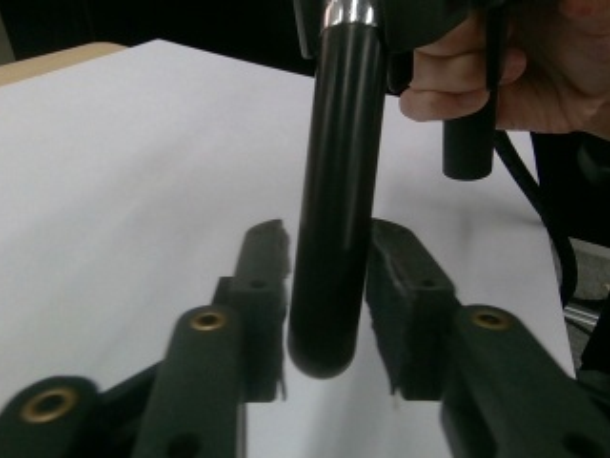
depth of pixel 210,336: 62 millimeters
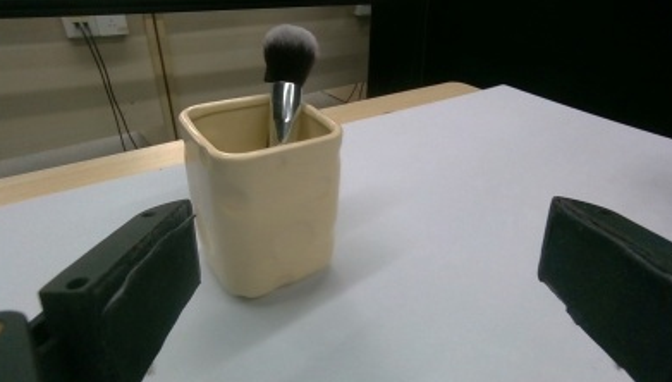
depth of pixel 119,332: 63 millimeters
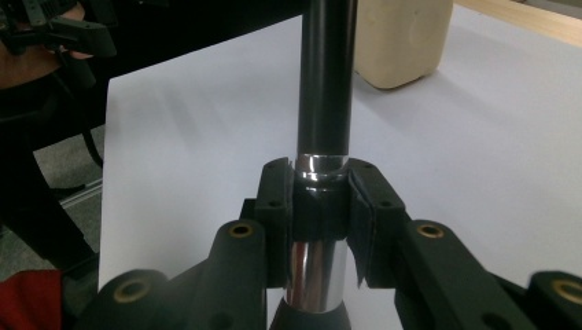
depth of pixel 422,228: 69 millimeters
